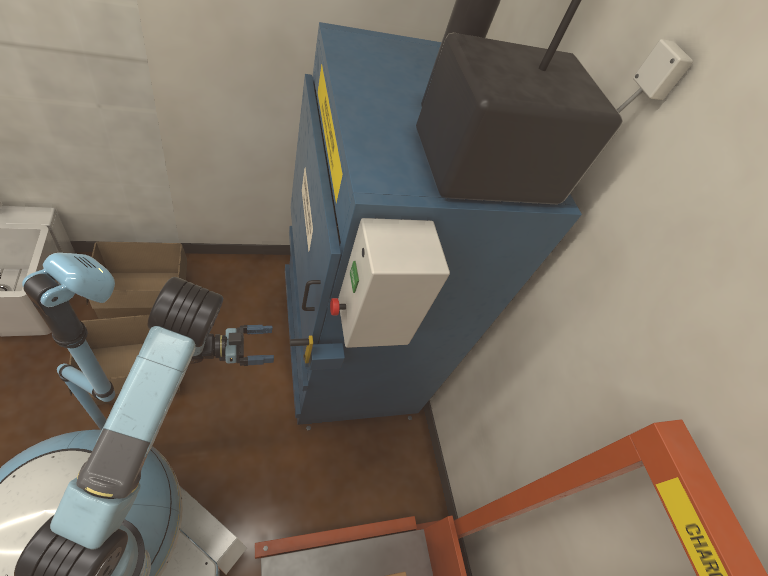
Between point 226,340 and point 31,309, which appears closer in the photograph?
point 226,340

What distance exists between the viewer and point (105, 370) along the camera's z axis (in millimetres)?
2032

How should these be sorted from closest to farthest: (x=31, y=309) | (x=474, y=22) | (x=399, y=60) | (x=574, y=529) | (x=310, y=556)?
1. (x=474, y=22)
2. (x=574, y=529)
3. (x=399, y=60)
4. (x=310, y=556)
5. (x=31, y=309)

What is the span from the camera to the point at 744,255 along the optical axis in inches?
32.75

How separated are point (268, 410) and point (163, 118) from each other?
4.367 ft

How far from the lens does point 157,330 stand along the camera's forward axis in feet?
2.798

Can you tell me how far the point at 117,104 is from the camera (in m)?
1.753

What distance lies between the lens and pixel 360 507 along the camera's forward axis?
77.18 inches

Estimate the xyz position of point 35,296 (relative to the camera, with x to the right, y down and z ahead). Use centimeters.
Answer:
(-53.0, 1.3, 69.1)

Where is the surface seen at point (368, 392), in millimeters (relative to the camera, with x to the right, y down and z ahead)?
(-66, 443, 1924)

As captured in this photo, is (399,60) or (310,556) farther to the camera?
(310,556)

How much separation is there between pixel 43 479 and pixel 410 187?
1.147 metres

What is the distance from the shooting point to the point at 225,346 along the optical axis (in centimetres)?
130.3

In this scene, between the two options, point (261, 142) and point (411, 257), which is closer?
point (411, 257)

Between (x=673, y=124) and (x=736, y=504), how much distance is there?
763 mm

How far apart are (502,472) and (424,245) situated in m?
1.015

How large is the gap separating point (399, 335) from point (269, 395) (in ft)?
3.888

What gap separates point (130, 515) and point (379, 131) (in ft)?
3.851

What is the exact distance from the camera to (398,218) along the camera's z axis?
1054mm

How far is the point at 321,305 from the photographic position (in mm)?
1305

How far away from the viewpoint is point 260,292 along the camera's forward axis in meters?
2.467

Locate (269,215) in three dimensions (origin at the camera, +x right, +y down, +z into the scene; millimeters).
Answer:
(-601, -381, 2383)

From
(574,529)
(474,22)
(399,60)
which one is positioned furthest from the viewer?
(399,60)
